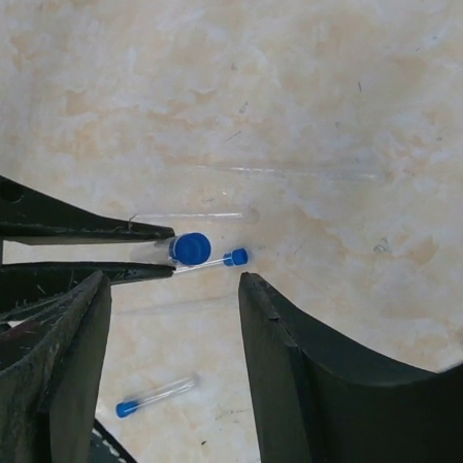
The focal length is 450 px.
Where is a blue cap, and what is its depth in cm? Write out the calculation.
Location: (190, 246)
Edges: (170, 249), (210, 249)
Apparent size = 210 - 170 = 40 px
Actual size ≈ 1.6 cm
Depth = focal length * actual size / apparent size = 450 * 1.6 / 40 = 18.0 cm
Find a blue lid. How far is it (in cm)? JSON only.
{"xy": [126, 406], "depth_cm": 39.3}
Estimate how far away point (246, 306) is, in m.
0.127
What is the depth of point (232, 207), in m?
0.366
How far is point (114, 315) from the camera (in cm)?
41.4
